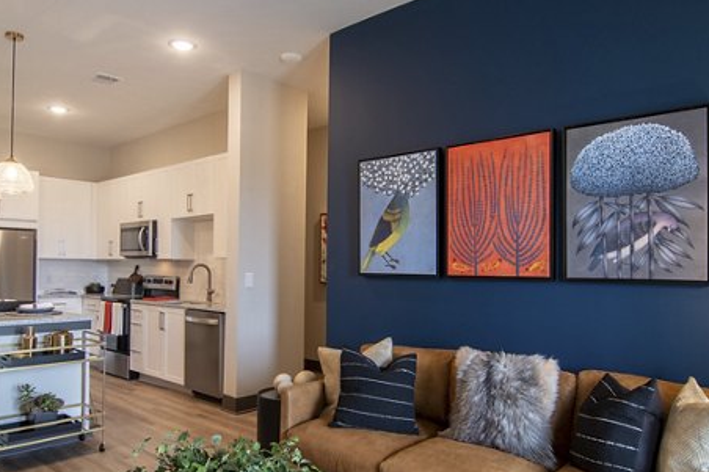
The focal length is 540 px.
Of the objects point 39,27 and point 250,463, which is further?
point 39,27

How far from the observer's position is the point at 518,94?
321cm

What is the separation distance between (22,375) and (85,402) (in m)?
0.50

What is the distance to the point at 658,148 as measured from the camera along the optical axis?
2.67 metres

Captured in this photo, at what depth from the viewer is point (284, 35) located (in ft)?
14.0

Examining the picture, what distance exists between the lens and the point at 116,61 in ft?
15.4

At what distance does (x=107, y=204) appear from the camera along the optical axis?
7161 mm

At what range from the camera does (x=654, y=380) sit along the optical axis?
235 centimetres

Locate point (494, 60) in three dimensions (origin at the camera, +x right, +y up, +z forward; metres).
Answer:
(0.84, 1.05, 3.32)

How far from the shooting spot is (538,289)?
9.97ft

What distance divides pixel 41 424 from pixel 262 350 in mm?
1900

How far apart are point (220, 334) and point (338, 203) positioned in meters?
1.81

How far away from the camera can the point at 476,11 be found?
3.42 meters

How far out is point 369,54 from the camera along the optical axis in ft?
13.1

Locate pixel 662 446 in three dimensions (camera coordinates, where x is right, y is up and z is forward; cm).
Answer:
(120, -82, 211)

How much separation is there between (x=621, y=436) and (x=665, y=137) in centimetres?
143

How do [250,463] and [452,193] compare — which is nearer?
[250,463]

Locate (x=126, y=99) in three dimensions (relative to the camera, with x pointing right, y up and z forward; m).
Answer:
(-2.42, 1.44, 5.72)

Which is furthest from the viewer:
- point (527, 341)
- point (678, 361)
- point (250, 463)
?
point (527, 341)

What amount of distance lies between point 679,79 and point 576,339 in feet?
4.49

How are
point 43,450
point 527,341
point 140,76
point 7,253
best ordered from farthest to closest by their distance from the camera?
point 7,253 > point 140,76 > point 43,450 > point 527,341

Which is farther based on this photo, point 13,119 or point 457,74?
point 13,119

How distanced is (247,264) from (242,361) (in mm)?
882
